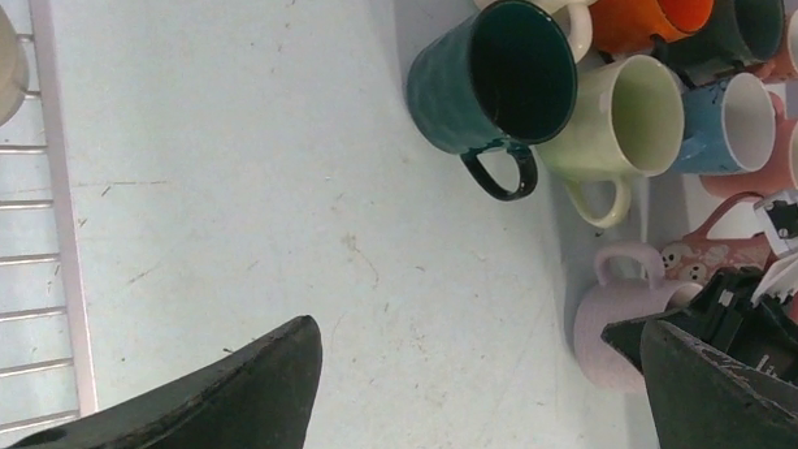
**Question:** I'm trying to tell which is farther from the camera, the dish rack near <12, 370> or the pink cup near <624, 298>.
**Answer:** The pink cup

**Question:** Edge to edge, how wide is the dark green cup near <478, 109>?
**Answer:** 9.4cm

**Question:** Quick one: depth of the dark green cup near <478, 109>?
**Answer:** 32.8cm

**Question:** From the dish rack near <12, 370>, how far is the pink cup near <624, 298>?
**Answer:** 39.2cm

